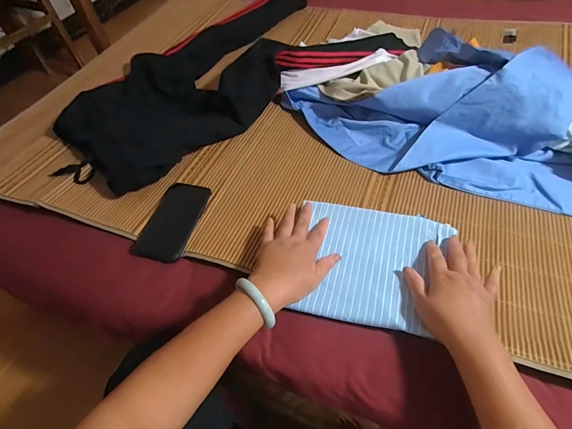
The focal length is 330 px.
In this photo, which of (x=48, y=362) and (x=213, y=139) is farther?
(x=48, y=362)

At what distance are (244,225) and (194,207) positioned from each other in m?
0.10

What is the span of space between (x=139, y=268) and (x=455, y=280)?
465mm

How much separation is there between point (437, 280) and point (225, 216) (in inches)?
14.08

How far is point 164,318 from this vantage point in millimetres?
499

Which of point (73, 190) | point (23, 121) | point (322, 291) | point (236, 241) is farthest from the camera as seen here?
point (23, 121)

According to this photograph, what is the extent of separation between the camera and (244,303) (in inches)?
15.97

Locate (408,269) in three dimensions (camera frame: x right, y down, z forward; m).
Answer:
(0.174, 0.079, 0.469)

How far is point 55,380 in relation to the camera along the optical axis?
90.5 cm

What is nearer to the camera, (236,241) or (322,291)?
(322,291)

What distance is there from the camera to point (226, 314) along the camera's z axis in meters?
0.40

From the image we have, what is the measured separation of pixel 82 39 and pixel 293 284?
213.1 cm

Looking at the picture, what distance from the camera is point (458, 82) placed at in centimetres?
61.9

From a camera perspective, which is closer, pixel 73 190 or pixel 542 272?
pixel 542 272

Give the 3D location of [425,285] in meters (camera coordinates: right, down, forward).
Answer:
(0.188, 0.097, 0.444)

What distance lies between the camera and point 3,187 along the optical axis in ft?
2.14

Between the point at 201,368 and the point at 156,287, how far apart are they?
18.8cm

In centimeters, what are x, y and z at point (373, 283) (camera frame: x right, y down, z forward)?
(12.7, 10.0, 47.8)

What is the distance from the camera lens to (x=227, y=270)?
523mm

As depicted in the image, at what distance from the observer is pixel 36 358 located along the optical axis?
908 millimetres

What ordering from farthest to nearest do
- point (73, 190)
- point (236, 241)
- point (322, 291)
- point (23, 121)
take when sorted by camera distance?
point (23, 121) → point (73, 190) → point (236, 241) → point (322, 291)

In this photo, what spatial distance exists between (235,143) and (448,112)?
1.400 ft

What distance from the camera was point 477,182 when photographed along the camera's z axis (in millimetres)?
610
